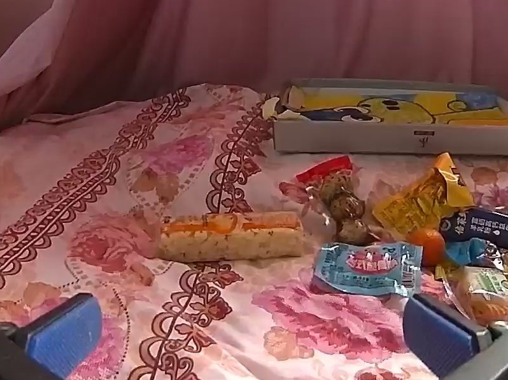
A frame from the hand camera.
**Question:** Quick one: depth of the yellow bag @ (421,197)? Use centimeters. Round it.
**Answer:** 45 centimeters

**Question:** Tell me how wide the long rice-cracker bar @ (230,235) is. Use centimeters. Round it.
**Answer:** 4 centimeters

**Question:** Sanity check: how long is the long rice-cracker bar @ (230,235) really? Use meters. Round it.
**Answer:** 0.13 meters

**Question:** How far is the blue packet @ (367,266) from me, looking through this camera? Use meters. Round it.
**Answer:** 0.39 meters

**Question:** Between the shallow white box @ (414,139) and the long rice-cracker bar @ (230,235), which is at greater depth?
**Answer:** the shallow white box

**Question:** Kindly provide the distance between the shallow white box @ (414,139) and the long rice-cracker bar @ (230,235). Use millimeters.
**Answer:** 236 millimeters

